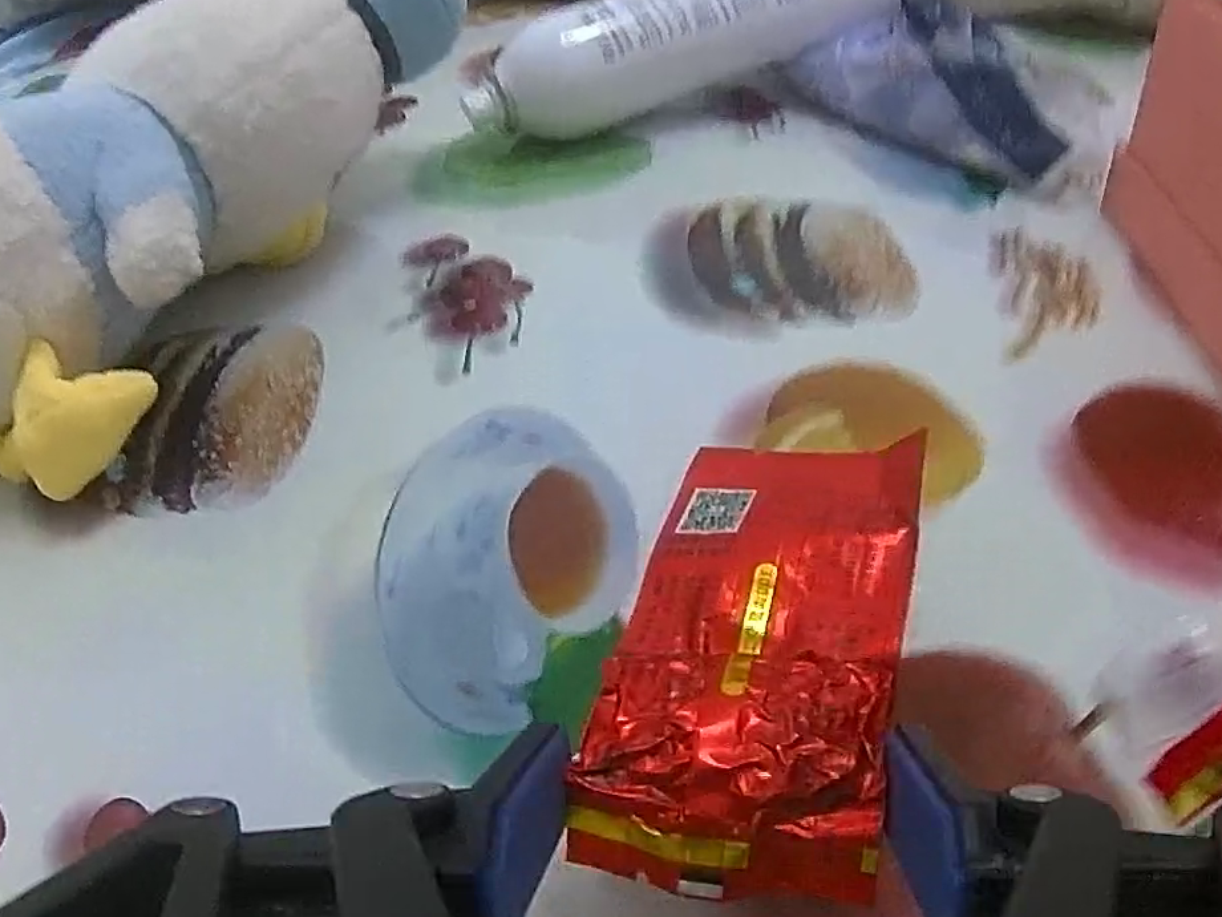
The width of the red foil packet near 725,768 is 48 millimeters.
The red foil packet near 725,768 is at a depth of 152 millimeters.
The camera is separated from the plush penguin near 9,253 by 210 millimeters.
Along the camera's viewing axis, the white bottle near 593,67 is 394 millimeters out.
